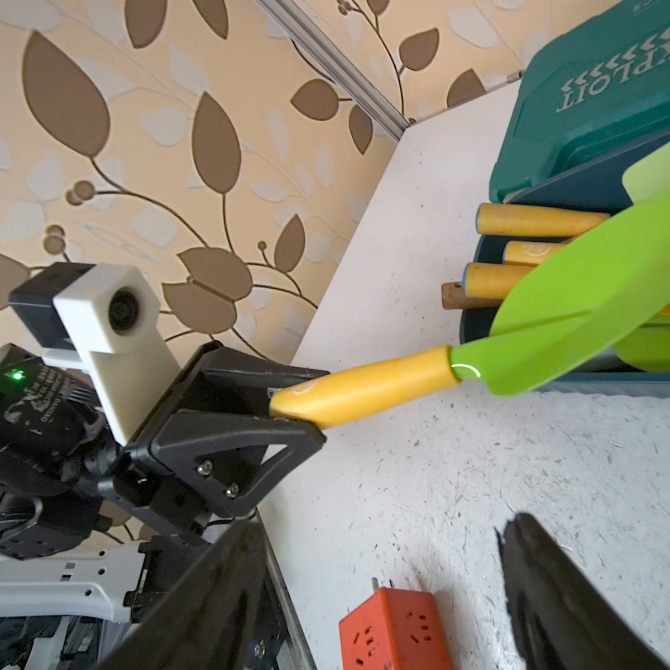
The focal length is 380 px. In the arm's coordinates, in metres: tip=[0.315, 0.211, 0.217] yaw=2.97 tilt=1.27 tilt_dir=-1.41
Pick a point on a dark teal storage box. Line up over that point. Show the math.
Dark teal storage box: at (661, 61)
Spot straight below the gripper: (657, 598)
Error right in the picture ≈ 0.142 m
Error up in the picture ≈ 0.297 m
Picture right, in the arm's axes = (cos(yaw), sin(yaw)) = (cos(2.97), sin(2.97)) = (-0.985, 0.171)
Picture up, in the arm's axes = (-sin(yaw), cos(yaw)) = (-0.171, -0.985)
Move = error right * picture right + error up * picture up = 0.142 * (-0.985, 0.171) + 0.297 * (-0.171, -0.985) = (-0.191, -0.268) m
Goal = tip + move = (0.315, 0.211) + (-0.191, -0.268) = (0.124, -0.057) m
Length of the move = sqrt((-0.191)^2 + (-0.268)^2) = 0.329 m
Lined up to begin with (within 0.02 m)? 0.329 >= 0.02, so no
